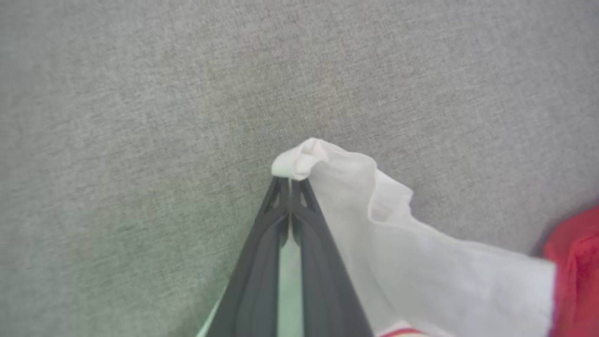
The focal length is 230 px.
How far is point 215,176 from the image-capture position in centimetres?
10.6

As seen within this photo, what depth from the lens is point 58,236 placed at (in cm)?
10.0

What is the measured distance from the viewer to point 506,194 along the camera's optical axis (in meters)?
0.117

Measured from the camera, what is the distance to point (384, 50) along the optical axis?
0.116 metres

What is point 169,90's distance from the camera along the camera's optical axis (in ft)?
0.354

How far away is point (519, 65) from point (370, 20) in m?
0.088

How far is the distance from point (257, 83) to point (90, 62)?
0.083 m

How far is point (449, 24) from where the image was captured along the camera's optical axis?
120mm

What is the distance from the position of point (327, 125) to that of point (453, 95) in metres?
0.068

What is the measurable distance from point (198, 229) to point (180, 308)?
38 mm

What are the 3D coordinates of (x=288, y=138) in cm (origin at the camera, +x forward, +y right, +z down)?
(10.9, -0.5, -1.0)

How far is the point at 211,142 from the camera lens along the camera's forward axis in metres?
0.107

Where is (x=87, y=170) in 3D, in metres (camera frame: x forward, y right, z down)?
(0.103, -0.098, 0.005)

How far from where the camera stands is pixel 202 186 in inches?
4.15

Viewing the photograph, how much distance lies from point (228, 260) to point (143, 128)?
73 mm

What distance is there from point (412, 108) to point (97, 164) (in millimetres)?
154

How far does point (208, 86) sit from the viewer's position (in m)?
0.109

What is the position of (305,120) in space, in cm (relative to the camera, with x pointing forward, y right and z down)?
(11.0, 0.3, -1.9)
